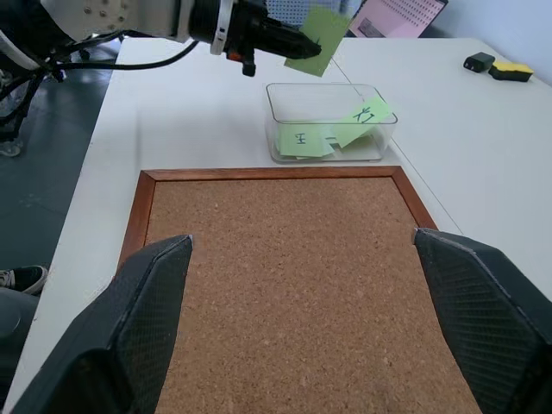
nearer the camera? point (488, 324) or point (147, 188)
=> point (488, 324)
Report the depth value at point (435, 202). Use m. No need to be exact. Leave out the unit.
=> 0.37
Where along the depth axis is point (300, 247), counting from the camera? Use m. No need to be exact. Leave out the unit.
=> 0.30
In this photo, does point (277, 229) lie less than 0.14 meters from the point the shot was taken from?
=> No
